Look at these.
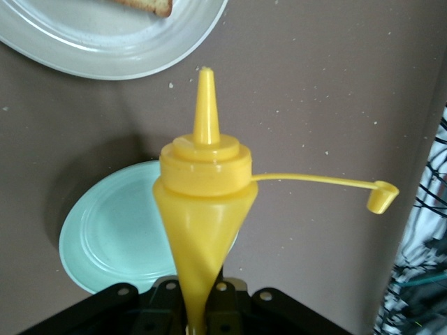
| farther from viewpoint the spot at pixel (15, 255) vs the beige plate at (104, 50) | the spot at pixel (15, 255) |
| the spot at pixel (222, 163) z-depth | 10 cm |
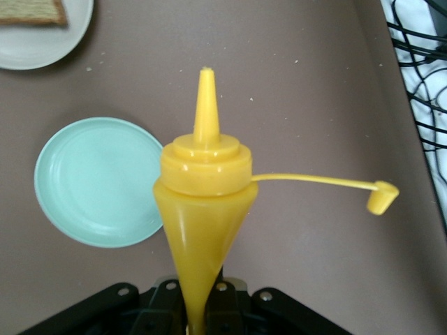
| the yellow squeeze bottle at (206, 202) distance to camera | 10 cm |
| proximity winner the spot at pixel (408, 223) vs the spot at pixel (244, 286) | the spot at pixel (244, 286) |
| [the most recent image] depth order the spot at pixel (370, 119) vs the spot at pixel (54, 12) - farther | the spot at pixel (370, 119) |
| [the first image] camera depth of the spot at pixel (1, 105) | 21 cm |
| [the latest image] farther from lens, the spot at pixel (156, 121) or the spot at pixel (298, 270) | the spot at pixel (298, 270) |
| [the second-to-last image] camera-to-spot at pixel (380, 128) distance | 40 cm |
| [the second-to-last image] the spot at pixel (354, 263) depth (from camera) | 57 cm |
